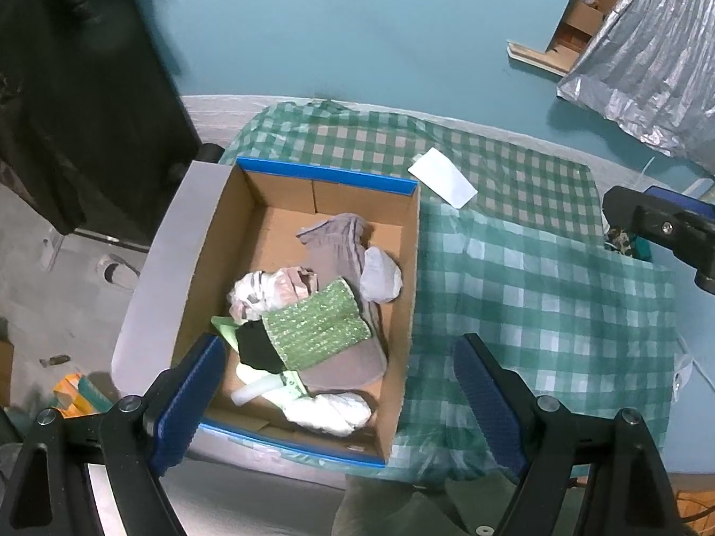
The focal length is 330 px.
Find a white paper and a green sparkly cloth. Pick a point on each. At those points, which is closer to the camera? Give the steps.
White paper: pixel (441, 178), depth ≈ 88.4 cm
Green sparkly cloth: pixel (319, 329), depth ≈ 35.3 cm
Depths: 35.3 < 88.4
Closer to the camera: green sparkly cloth
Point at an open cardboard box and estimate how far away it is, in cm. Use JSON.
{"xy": [285, 186], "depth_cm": 41.9}
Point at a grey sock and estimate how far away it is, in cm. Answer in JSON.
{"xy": [340, 244], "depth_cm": 39.3}
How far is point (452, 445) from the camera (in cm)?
34.0
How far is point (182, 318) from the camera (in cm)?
30.3
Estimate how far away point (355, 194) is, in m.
0.410
